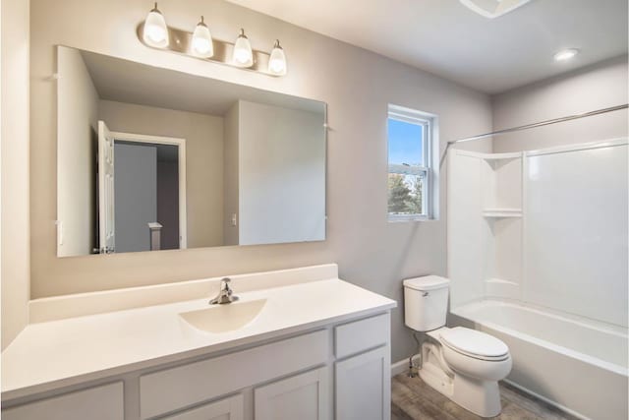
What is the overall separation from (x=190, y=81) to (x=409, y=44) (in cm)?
146

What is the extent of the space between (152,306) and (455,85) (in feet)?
9.31

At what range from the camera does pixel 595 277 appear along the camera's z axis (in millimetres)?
2258

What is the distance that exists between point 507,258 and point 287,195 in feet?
7.77

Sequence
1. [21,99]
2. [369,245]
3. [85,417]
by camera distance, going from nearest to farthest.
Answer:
[85,417]
[21,99]
[369,245]

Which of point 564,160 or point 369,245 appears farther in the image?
point 564,160

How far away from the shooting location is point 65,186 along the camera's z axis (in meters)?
1.20

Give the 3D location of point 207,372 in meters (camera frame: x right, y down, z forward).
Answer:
(-0.37, 0.56, 0.99)

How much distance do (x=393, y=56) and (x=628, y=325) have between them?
260 centimetres

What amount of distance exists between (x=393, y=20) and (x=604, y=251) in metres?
2.34

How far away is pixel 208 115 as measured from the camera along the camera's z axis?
4.90ft

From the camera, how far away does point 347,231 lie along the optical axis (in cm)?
196

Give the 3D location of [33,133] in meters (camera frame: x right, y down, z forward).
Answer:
(-1.12, -0.31, 1.15)

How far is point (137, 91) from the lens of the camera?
133 centimetres

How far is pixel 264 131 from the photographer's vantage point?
1661 mm

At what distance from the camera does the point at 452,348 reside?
189 centimetres

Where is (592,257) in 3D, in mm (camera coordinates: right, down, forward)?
(2202, 374, 2279)

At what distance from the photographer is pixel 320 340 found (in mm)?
1212

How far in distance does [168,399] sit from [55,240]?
0.81 m

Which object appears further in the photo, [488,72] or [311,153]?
[488,72]

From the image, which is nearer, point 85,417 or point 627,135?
point 85,417

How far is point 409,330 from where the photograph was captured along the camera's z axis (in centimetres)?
231

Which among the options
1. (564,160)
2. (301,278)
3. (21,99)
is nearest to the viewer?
(21,99)
